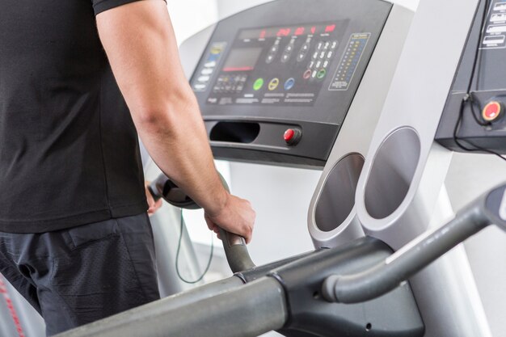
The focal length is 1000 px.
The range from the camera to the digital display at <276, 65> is 2.48 m.
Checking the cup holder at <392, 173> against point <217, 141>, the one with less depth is the cup holder at <392, 173>.
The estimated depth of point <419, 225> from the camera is 1.85 m.
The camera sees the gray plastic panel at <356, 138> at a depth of 2.14 m.
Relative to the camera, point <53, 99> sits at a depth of 2.18 m.
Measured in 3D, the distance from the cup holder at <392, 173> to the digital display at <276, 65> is 0.61 m.
